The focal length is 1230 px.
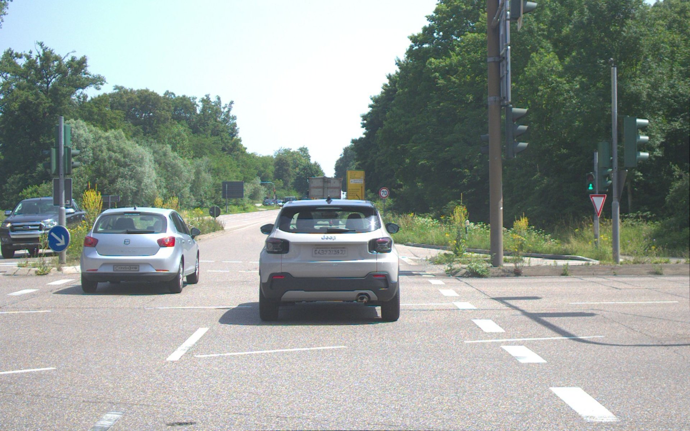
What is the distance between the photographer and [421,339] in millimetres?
13669

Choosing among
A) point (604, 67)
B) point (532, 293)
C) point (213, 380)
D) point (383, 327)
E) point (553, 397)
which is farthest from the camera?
point (604, 67)

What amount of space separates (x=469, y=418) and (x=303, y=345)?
464 centimetres

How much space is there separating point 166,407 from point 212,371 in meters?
1.83

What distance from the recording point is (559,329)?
14.7 metres

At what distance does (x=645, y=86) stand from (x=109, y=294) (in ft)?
107

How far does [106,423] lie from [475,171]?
5627cm

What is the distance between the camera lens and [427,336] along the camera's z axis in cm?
1391

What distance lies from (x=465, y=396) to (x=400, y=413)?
92 cm

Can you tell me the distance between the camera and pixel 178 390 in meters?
9.87

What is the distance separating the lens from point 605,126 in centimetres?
4895

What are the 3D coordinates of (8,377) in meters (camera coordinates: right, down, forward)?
(-2.87, 1.42, 10.59)

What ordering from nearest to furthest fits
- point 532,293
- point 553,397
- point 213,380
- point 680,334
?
point 553,397 < point 213,380 < point 680,334 < point 532,293

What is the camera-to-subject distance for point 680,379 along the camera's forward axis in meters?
10.4

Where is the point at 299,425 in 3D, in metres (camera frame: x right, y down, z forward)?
(-0.29, 1.44, 8.32)

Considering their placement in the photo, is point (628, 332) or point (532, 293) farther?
point (532, 293)

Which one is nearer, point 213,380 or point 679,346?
point 213,380

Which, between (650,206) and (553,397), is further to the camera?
(650,206)

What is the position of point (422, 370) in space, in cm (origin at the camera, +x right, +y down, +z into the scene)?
(72, 142, 1109)

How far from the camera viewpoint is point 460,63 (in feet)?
222

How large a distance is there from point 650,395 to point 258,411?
3.04m

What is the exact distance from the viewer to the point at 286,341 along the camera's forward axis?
13340 mm

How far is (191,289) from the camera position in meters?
21.4
